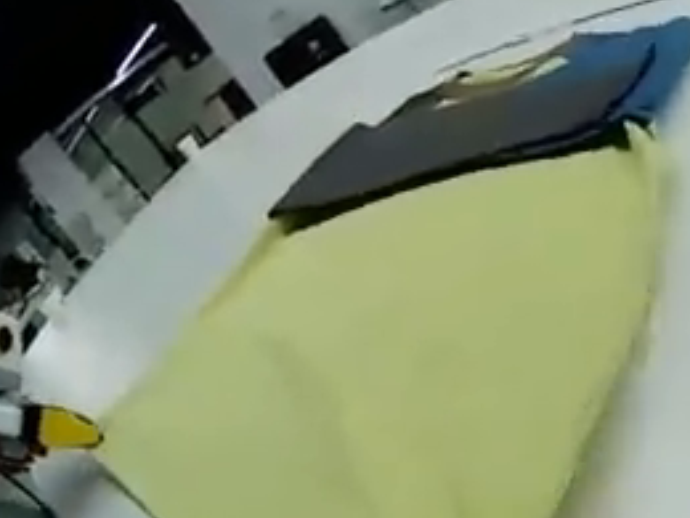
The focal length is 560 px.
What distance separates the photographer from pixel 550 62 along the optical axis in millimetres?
395

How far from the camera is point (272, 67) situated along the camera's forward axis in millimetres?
2931

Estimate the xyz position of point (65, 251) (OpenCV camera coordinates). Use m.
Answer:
(-3.011, -0.172, 5.473)

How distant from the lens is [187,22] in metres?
3.37

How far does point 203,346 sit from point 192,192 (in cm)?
81.4

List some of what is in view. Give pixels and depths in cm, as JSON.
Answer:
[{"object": "dark rectangular sheet", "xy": [486, 107], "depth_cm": 38.5}]

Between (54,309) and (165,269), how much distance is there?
63.8 centimetres

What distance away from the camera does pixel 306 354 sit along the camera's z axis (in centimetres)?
26.6

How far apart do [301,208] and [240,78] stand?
3.15 meters

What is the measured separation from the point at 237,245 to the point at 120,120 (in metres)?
5.67

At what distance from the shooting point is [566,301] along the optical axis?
182mm

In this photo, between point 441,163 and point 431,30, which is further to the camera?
point 431,30

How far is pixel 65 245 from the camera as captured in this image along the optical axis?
548.3cm

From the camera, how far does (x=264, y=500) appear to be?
207 mm

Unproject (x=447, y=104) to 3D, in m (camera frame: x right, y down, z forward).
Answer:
(0.079, -0.128, 0.446)

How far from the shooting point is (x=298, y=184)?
1.614ft

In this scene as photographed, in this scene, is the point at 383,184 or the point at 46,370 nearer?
the point at 383,184

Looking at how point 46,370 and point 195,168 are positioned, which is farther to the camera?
point 195,168
